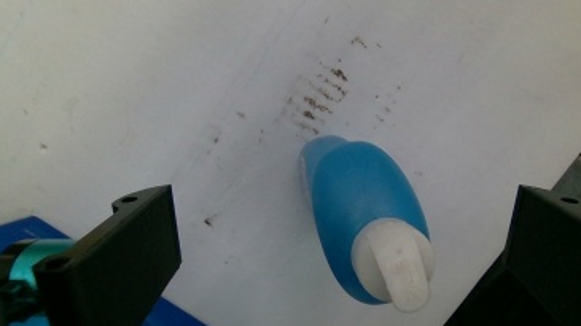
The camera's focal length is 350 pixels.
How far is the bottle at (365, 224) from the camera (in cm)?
16.3
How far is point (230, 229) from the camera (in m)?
0.324
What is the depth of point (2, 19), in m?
0.281
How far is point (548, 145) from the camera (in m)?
0.336
